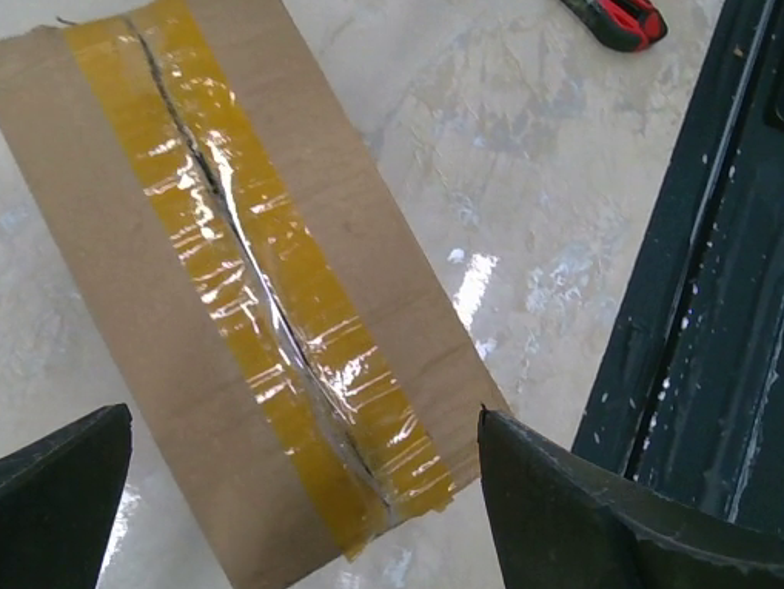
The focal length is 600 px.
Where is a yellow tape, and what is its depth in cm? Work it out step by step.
Pixel: (395, 447)
Edge pixels: (202, 297), (310, 236)
Size in the image = √((310 - 202)² + (297 - 236)²) = 124 px
Actual size ≈ 4.2 cm
Distance = focal length × actual size / size in the image = 600 × 4.2 / 124 = 20.3 cm
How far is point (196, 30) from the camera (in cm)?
21.5
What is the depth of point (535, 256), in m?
0.371
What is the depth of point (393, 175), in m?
0.367
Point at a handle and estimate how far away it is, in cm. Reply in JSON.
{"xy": [624, 20], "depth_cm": 39.1}
